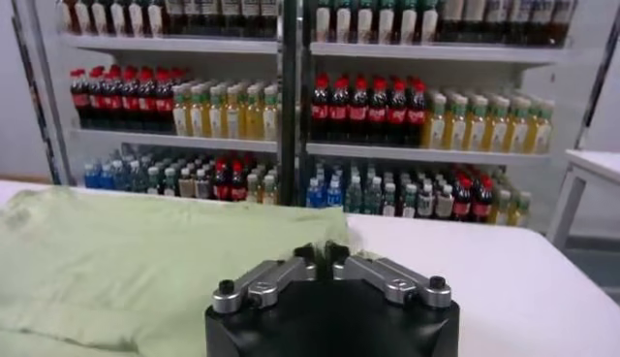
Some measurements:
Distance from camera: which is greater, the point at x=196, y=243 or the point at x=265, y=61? The point at x=265, y=61
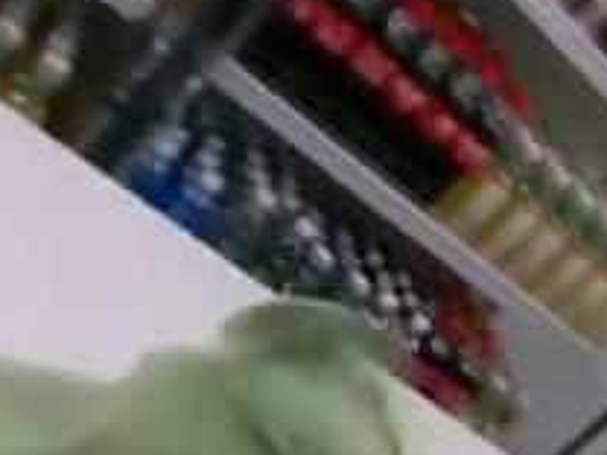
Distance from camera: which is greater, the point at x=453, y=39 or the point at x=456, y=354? The point at x=456, y=354
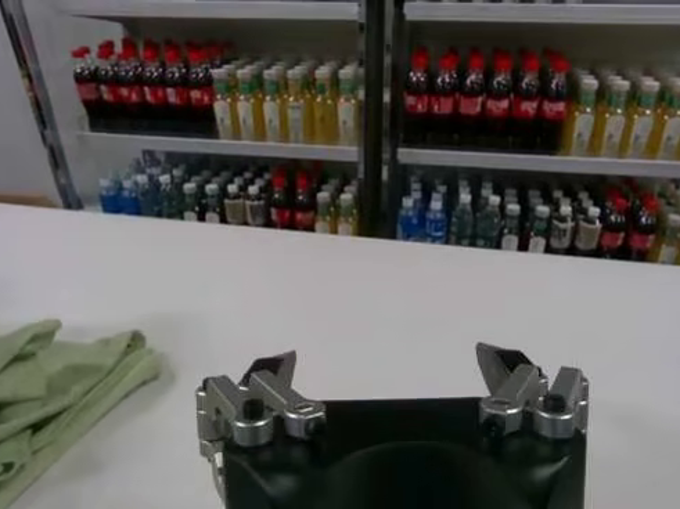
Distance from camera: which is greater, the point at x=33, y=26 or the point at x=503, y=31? The point at x=33, y=26
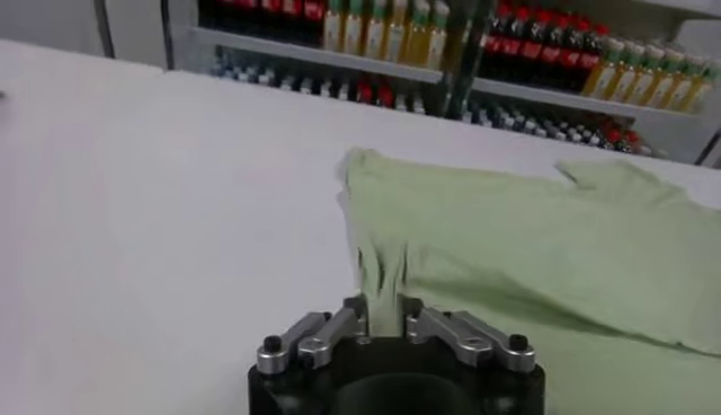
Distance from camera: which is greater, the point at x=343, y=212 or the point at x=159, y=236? The point at x=343, y=212
